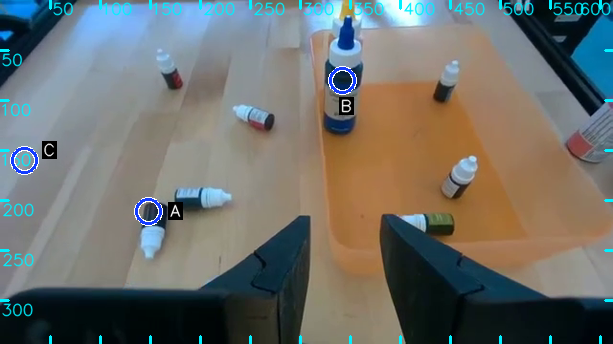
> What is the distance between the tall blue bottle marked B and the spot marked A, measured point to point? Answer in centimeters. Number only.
20.1
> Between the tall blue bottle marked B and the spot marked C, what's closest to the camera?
tall blue bottle marked B
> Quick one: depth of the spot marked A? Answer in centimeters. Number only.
26.2
